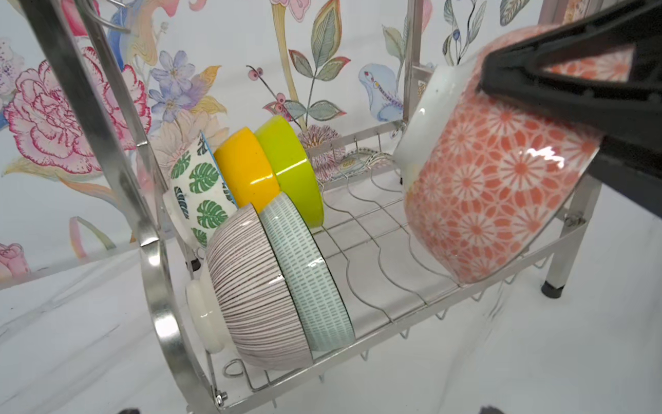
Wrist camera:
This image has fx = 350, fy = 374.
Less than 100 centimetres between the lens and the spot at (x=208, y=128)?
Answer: yep
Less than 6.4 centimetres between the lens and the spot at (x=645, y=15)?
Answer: nope
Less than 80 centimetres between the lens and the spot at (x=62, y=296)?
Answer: yep
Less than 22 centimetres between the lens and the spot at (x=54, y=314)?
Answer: nope
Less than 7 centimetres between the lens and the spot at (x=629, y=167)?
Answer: nope
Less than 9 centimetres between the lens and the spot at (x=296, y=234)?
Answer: nope
